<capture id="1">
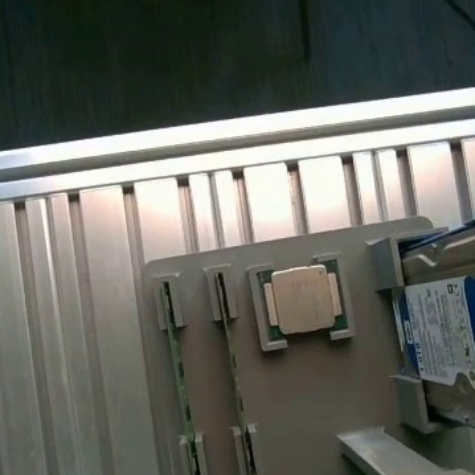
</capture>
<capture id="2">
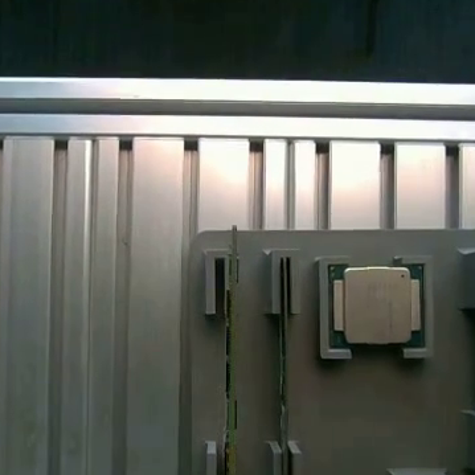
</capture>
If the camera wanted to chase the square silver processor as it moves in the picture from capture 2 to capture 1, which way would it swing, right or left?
left
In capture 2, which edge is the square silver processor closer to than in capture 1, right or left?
right
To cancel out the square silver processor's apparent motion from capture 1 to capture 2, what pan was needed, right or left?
right
